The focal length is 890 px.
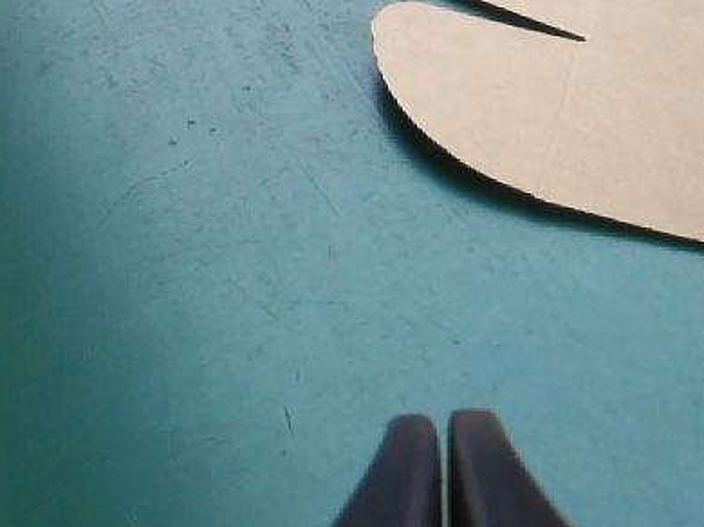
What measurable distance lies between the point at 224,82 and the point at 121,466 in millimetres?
183

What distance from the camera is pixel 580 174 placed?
1.176 feet

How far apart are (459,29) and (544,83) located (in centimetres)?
5.3

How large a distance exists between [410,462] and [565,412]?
208 mm

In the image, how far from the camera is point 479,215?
35.0cm

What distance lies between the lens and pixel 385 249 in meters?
0.342

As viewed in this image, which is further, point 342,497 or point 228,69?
point 228,69

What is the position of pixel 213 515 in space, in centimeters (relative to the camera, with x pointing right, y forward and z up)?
(-4.2, 28.5, -7.8)

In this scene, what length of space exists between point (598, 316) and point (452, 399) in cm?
6.3

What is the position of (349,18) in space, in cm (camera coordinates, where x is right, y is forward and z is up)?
(-0.1, 42.8, 11.8)

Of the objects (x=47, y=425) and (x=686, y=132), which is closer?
(x=47, y=425)

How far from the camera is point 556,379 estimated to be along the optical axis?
0.995 feet

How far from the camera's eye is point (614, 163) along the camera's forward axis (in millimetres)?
361

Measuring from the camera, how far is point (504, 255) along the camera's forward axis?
13.25 inches

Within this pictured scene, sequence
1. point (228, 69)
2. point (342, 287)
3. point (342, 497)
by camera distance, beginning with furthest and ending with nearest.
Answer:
1. point (228, 69)
2. point (342, 287)
3. point (342, 497)

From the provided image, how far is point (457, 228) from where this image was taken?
34.6 centimetres

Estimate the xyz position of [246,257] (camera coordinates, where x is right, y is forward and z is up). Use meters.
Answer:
(-0.040, 0.344, 0.002)

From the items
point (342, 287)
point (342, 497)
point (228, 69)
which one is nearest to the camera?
point (342, 497)

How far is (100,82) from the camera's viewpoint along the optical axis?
410mm

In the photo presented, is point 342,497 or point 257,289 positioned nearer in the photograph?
point 342,497

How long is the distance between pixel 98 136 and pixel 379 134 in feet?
0.389

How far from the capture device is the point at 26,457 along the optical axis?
0.991 feet

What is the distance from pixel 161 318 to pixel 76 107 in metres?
0.123
